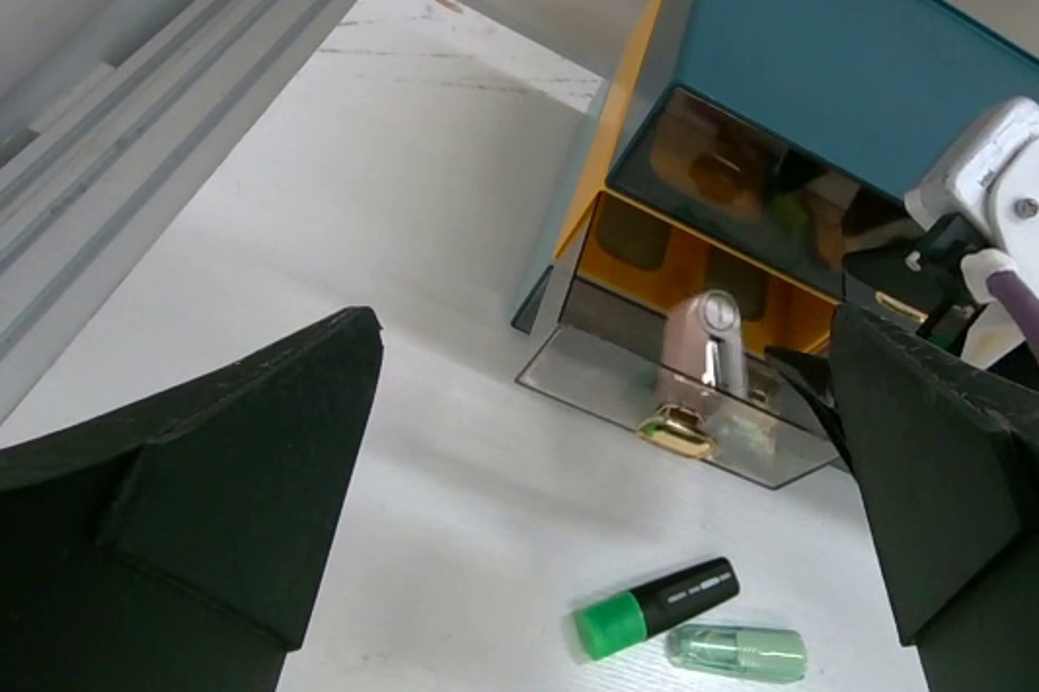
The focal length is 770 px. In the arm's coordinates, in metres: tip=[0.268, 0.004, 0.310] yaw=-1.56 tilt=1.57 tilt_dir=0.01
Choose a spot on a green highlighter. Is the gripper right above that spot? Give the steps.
Green highlighter: pixel (626, 618)
Spot straight below the gripper: (348, 631)
Offset right in the picture ≈ 0.140 m
Offset up in the picture ≈ 0.015 m
Picture right, in the arm's axes = (cos(yaw), sin(yaw)) = (cos(-1.56), sin(-1.56)) = (0.011, -1.000)
Picture up, in the arm's axes = (-sin(yaw), cos(yaw)) = (1.000, 0.011)
Move = offset right * picture right + offset up * picture up = 0.140 * (0.011, -1.000) + 0.015 * (1.000, 0.011) = (0.017, -0.140) m
Target = tip + move = (0.268, 0.004) + (0.017, -0.140) = (0.285, -0.136) m
Distance to move = sqrt(0.017^2 + (-0.140)^2) = 0.141 m
Lined up (within 0.02 m)? 0.141 >= 0.02, so no
